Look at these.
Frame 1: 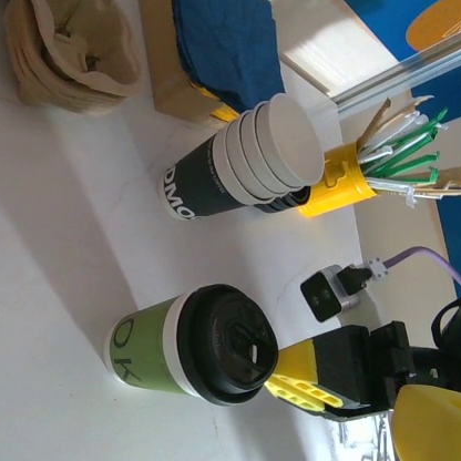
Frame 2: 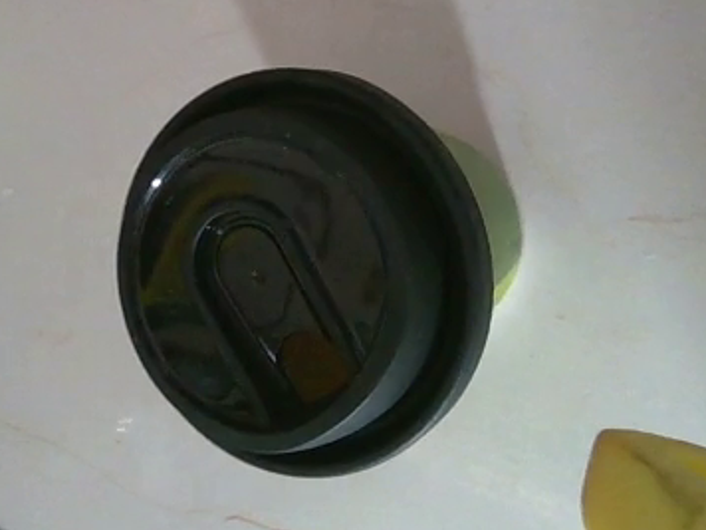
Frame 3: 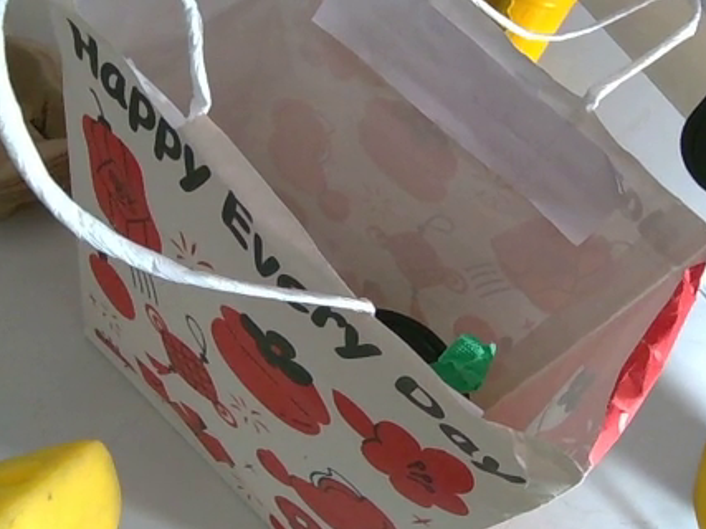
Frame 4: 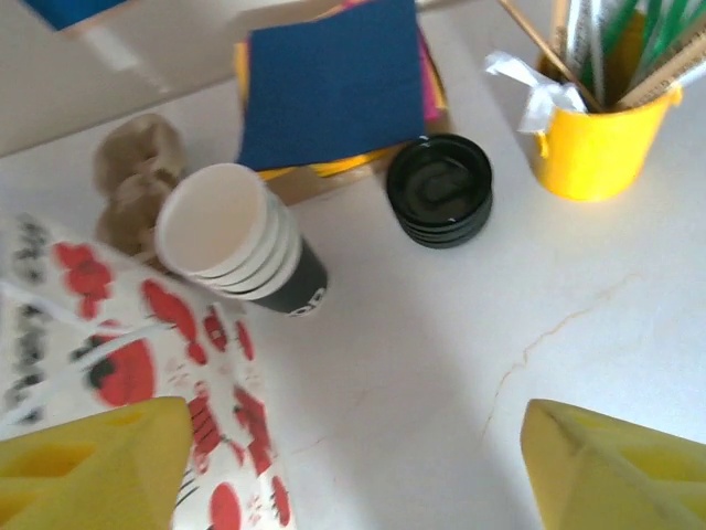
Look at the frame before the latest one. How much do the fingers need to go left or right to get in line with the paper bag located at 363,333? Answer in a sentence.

The horizontal offset in the image from the tool tip to the paper bag located at 363,333 is 10 millimetres to the left.

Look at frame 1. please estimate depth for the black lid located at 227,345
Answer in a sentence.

The camera is separated from the black lid located at 227,345 by 306 millimetres.

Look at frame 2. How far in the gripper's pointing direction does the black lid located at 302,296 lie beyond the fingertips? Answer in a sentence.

The approach-axis offset between the TCP and the black lid located at 302,296 is 61 millimetres.

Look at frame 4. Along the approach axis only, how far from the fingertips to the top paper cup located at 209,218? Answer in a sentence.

The axial distance from the jaws to the top paper cup located at 209,218 is 217 millimetres.

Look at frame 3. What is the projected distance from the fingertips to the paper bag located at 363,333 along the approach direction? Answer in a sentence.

Ignoring sideways offset, the paper bag located at 363,333 is ahead of the fingertips along the gripper's pointing direction by 74 millimetres.

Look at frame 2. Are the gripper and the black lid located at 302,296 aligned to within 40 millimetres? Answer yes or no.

Yes

